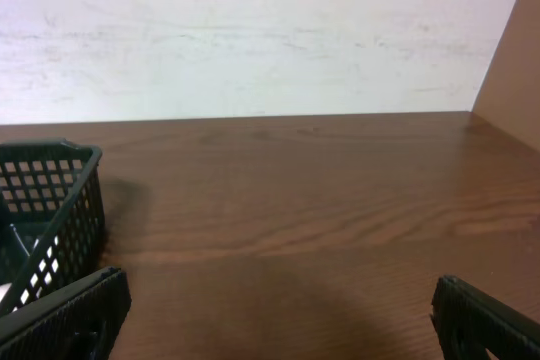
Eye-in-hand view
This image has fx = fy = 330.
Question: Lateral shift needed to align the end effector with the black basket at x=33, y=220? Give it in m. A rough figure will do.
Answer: left: 0.26 meters

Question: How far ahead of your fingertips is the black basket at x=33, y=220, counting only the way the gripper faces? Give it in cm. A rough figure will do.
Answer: approx. 21 centimeters

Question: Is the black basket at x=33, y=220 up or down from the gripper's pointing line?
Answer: down

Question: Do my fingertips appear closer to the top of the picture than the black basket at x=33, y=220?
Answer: no

